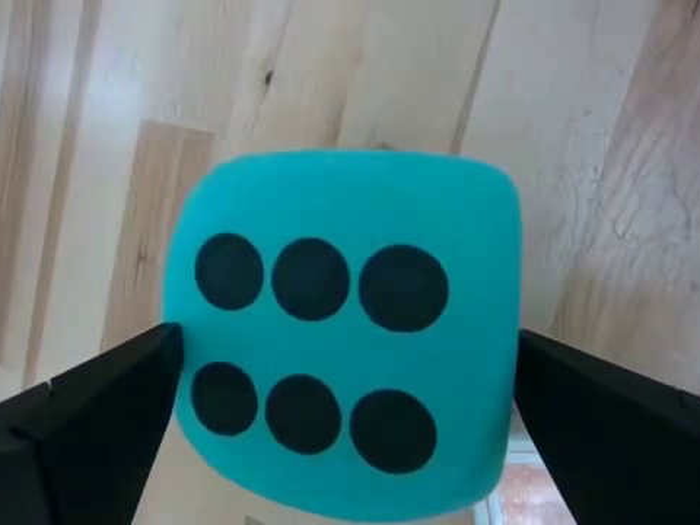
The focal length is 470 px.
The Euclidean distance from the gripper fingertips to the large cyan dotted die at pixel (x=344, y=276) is 1.9 centimeters.
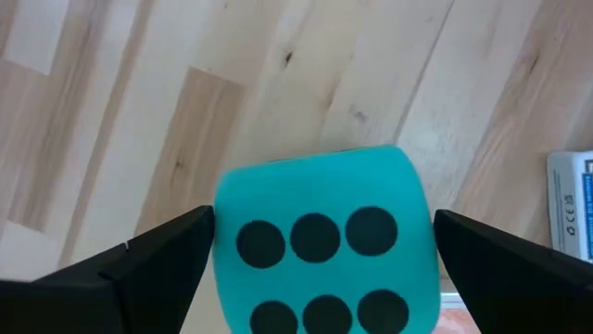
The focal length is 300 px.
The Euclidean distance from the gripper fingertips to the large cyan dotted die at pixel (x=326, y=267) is 1.7 centimeters.
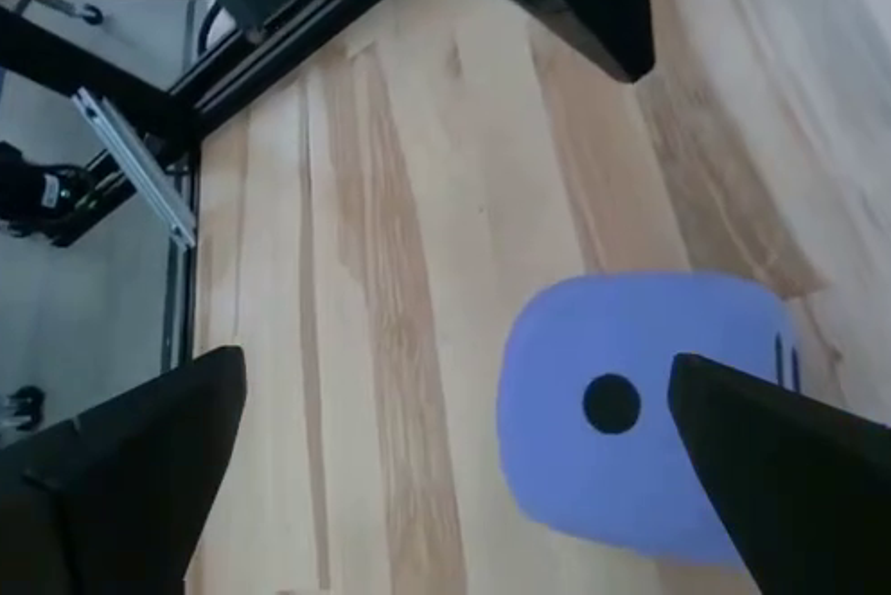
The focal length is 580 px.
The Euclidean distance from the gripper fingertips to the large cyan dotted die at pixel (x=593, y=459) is 7.8 centimeters.
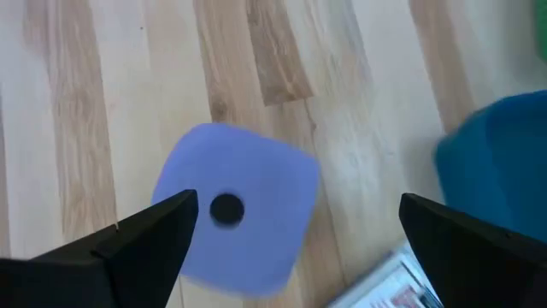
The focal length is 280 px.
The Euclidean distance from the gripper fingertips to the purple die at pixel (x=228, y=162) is 4.4 centimeters.
